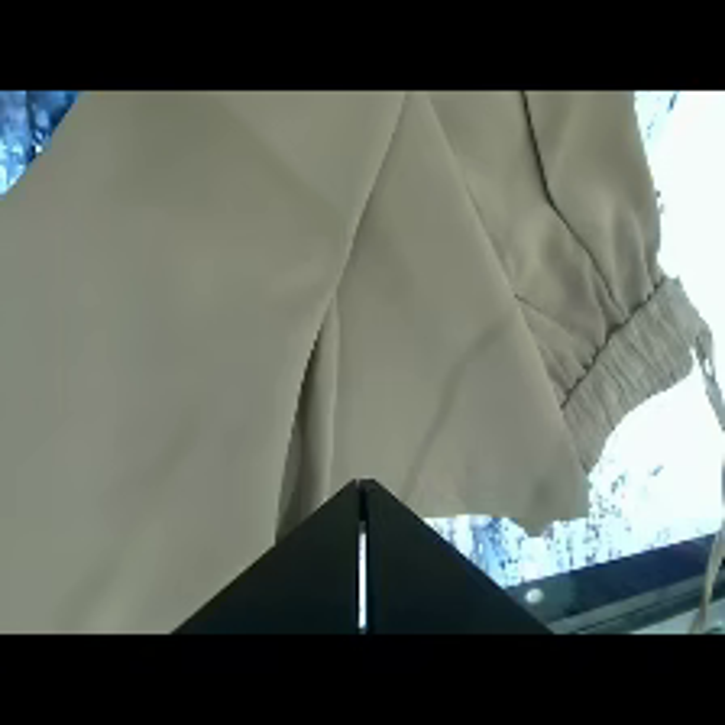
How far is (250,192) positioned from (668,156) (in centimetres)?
32.5

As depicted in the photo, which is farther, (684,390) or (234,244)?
(684,390)

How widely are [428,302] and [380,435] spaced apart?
79 millimetres

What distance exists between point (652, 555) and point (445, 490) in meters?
0.223

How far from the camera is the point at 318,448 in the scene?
404 millimetres

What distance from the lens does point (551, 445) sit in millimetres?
488

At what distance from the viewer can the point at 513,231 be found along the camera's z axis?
0.462 meters

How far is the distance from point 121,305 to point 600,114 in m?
0.320

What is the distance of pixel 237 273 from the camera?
0.369m

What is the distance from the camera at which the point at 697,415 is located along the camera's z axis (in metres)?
0.597

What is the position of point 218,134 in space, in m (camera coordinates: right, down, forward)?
(-0.055, -0.111, 0.356)

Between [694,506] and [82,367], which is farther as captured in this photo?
[694,506]

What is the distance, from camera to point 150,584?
0.363 meters

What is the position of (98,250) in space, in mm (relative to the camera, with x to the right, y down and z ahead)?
(-102, -54, 332)

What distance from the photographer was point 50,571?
33.7 centimetres

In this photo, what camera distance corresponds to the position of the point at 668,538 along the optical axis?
1.958 ft

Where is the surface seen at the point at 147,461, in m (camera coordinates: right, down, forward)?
(-0.087, 0.038, 0.355)

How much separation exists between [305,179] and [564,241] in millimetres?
188

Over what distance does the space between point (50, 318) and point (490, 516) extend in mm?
291

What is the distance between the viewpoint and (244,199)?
36.7 cm

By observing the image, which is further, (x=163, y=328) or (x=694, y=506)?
(x=694, y=506)
